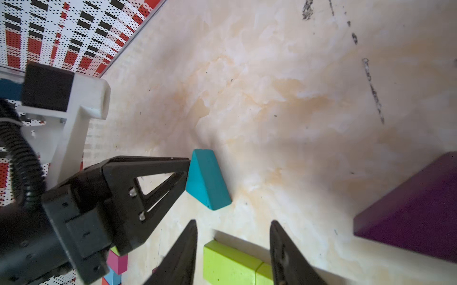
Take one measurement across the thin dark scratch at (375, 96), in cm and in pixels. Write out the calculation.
Physical size ≈ 4.3 cm
Edge pixels: (364, 58), (383, 123)
Apparent size = √((383 − 364)² + (123 − 58)²) = 68 px
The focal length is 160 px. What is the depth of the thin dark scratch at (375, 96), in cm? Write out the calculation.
Distance from the camera = focal length × physical size ÷ apparent size = 160 × 4.3 ÷ 68 = 10.1 cm
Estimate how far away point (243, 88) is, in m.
0.165
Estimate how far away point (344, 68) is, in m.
0.113
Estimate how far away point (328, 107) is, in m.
0.117
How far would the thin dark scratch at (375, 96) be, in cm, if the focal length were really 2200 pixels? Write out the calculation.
Distance from the camera = focal length × physical size ÷ apparent size = 2200 × 4.3 ÷ 68 = 139.1 cm
